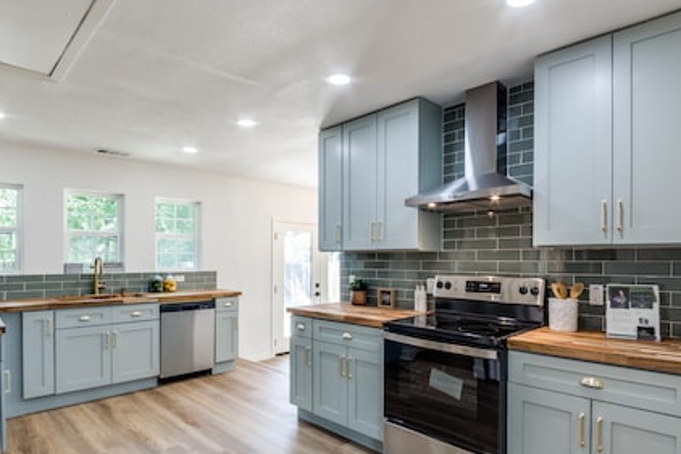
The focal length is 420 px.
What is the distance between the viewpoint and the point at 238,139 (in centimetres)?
398

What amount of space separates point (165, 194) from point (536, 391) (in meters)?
4.50

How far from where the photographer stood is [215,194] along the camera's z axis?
5.58 metres

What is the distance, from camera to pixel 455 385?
226cm

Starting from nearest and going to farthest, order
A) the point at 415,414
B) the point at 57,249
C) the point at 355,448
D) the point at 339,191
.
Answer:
1. the point at 415,414
2. the point at 355,448
3. the point at 339,191
4. the point at 57,249

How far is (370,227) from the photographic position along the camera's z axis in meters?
3.26

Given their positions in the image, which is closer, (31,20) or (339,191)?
(31,20)

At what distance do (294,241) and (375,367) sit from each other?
13.1ft

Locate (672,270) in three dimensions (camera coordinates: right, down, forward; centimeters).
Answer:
(170, 23, 215)

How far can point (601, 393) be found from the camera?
72.4 inches

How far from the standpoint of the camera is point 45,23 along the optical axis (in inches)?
79.5

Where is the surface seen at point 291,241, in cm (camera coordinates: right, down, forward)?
(-77, 24, 654)

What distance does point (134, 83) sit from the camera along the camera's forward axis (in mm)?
2709

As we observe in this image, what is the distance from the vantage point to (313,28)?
209 centimetres

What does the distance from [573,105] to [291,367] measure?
2.67 m

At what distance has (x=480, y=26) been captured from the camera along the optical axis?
207cm

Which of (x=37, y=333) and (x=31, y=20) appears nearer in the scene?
(x=31, y=20)

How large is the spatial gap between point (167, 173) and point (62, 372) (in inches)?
96.1

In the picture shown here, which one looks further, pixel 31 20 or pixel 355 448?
pixel 355 448

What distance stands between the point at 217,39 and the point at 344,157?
60.0 inches

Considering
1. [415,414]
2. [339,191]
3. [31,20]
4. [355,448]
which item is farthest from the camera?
[339,191]

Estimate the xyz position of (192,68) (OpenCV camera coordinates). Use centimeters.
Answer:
(-87, -92, 252)

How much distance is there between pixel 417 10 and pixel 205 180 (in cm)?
413
